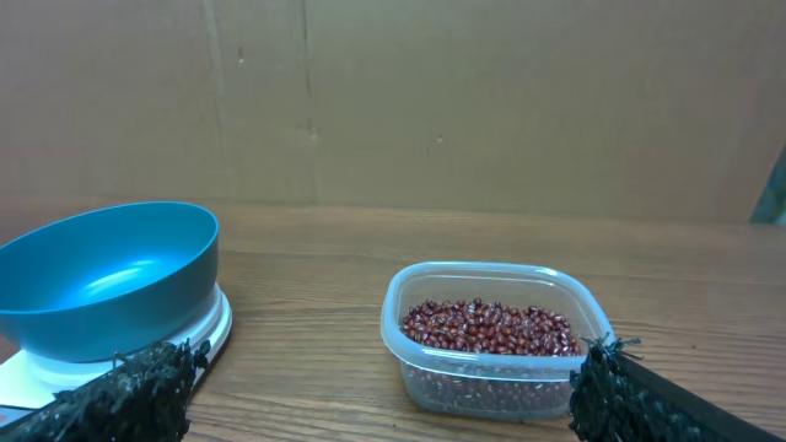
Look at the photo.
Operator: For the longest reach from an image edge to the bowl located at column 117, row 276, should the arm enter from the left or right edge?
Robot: right
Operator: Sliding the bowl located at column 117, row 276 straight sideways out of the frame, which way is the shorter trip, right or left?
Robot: left
